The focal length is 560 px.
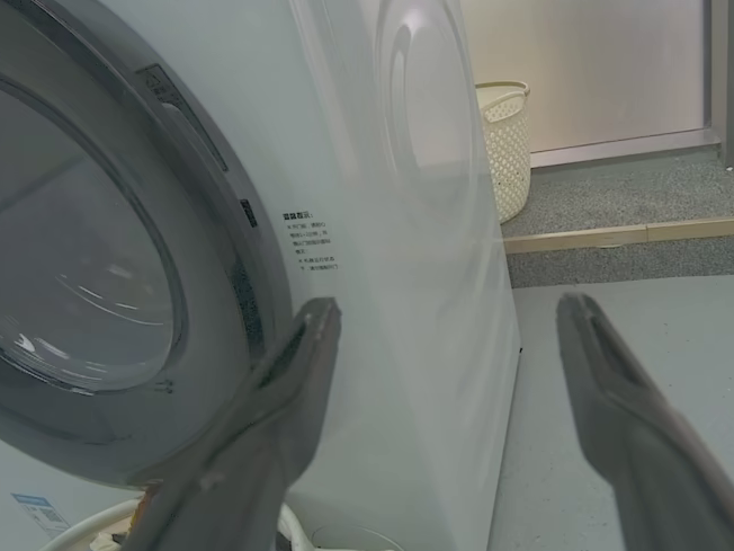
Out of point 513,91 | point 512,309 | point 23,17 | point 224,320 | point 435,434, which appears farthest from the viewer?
point 513,91

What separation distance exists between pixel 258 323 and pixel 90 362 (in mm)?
283

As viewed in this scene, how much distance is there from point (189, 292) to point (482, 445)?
0.411 m

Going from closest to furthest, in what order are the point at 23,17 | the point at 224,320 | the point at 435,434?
the point at 23,17, the point at 224,320, the point at 435,434

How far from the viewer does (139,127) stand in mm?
377

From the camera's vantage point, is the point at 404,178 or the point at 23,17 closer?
the point at 23,17

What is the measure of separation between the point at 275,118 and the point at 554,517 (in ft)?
1.940

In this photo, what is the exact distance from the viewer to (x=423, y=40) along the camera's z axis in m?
0.548

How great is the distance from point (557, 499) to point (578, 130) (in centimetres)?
89.8

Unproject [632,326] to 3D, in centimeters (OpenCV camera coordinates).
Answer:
(47.5, 9.4, 95.6)

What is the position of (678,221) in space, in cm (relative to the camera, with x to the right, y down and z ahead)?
(58.8, -10.0, 98.1)

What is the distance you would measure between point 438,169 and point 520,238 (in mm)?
583

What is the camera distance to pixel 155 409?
549mm

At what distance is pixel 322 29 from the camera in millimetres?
362

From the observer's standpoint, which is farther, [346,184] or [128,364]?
[128,364]

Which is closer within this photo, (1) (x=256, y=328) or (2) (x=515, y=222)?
(1) (x=256, y=328)

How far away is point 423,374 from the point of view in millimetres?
510

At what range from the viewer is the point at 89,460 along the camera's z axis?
0.598 meters

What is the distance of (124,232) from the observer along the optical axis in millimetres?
532

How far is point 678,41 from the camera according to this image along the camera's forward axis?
1102 millimetres

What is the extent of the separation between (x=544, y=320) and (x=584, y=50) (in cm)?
63.2

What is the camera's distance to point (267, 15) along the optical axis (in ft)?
1.116

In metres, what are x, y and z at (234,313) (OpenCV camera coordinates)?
(-0.096, 0.028, 0.430)
